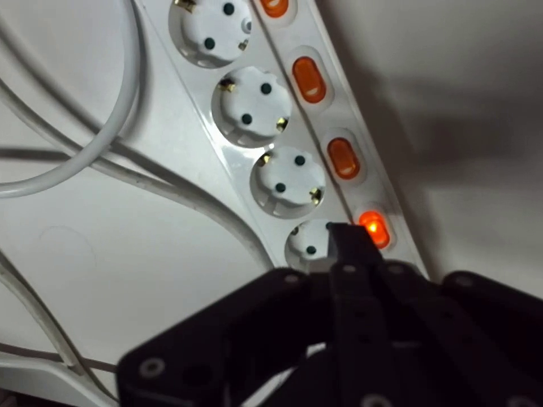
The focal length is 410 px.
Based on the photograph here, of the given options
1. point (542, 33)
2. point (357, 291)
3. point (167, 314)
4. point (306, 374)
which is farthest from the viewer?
point (167, 314)

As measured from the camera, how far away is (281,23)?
0.19m

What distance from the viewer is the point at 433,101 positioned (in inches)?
8.98

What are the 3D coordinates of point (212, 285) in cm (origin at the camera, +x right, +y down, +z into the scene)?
(-4.1, 5.7, 28.8)

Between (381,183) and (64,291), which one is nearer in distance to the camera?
(381,183)

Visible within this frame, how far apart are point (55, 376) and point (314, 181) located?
0.880ft

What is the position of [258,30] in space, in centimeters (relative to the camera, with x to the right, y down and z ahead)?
(-0.6, -7.9, 19.0)

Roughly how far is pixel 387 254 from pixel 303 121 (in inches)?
3.34

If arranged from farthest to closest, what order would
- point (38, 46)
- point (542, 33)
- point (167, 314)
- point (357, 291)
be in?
point (167, 314) > point (38, 46) > point (542, 33) > point (357, 291)

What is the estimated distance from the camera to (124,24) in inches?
9.03

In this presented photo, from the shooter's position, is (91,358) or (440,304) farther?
(91,358)

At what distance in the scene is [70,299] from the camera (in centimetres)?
30.8

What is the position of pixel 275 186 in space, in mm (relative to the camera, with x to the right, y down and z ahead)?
(2, -9, 228)

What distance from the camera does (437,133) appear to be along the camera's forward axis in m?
0.23

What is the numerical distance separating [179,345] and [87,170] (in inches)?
8.22

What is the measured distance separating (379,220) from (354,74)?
81 mm

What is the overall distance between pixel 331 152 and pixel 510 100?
0.343ft

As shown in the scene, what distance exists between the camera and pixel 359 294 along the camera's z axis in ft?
0.36

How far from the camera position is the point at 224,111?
0.22m

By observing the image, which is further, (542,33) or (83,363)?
(83,363)

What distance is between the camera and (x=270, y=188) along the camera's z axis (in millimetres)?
227

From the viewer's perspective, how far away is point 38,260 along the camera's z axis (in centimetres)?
30.0

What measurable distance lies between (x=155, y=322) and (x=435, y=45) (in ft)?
0.84
